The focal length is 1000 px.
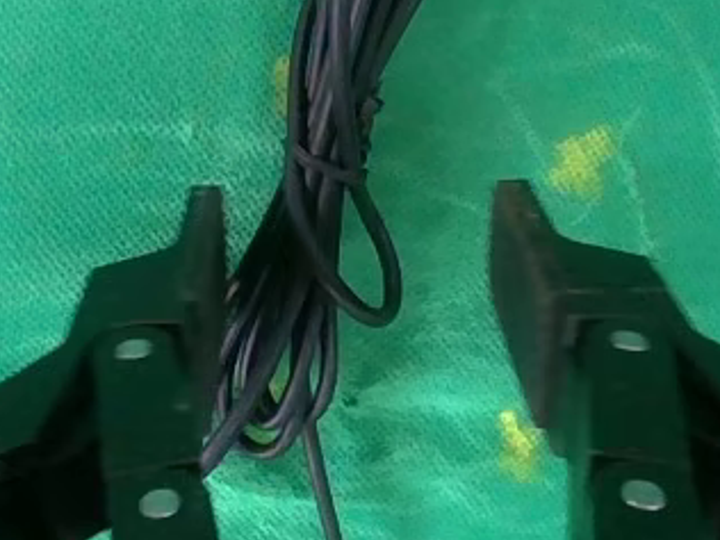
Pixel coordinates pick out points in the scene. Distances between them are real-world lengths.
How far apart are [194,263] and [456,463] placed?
0.291 ft

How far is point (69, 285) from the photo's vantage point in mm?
173

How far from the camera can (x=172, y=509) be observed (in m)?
0.094

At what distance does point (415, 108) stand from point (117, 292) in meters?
0.074

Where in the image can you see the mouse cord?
(354, 55)

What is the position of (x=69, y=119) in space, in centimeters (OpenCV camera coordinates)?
(-4.9, -2.6, 16.5)

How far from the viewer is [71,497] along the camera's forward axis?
112 millimetres

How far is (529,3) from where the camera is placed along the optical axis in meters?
0.181

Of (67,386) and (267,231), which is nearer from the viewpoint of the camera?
(67,386)

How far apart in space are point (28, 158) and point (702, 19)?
0.128 metres

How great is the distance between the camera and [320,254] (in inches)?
6.71

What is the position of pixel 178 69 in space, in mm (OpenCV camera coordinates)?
(-31, -34, 167)

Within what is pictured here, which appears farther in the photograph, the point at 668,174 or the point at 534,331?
the point at 668,174

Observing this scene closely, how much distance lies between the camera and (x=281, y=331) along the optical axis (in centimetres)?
17.6

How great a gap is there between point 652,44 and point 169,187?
0.311ft

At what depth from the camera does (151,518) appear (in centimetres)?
9.3

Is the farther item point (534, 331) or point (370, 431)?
point (370, 431)

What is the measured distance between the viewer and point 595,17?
0.607 feet
